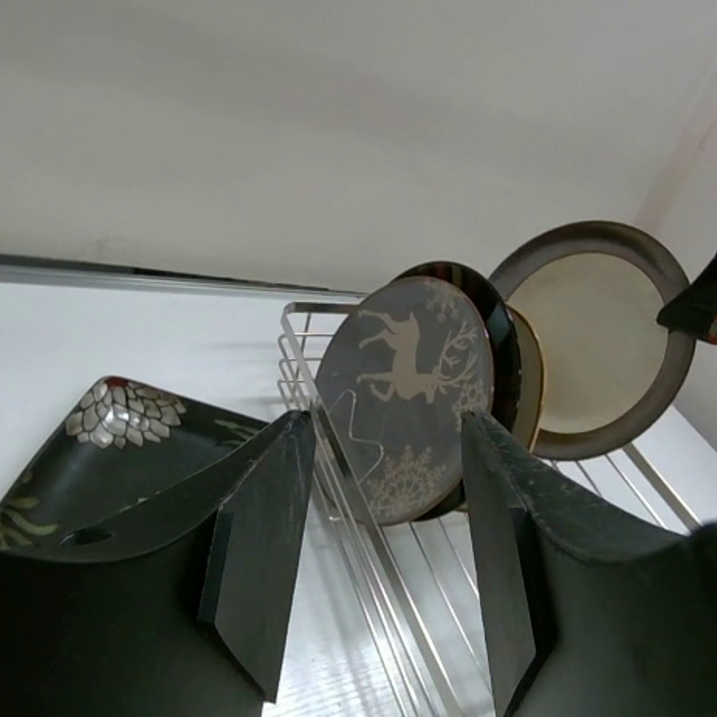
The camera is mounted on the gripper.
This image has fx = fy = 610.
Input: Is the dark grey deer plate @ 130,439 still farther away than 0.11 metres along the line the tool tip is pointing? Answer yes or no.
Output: yes
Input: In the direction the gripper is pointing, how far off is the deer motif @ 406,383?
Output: Only counting the approach direction, the deer motif @ 406,383 is forward of the fingertip plane by 0.221 metres.
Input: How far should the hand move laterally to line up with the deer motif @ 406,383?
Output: The left/right gap between the gripper fingers and the deer motif @ 406,383 measures 0.005 metres right.
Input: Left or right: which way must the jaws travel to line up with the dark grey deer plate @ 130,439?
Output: In the photo, the dark grey deer plate @ 130,439 is found to the left of the gripper.
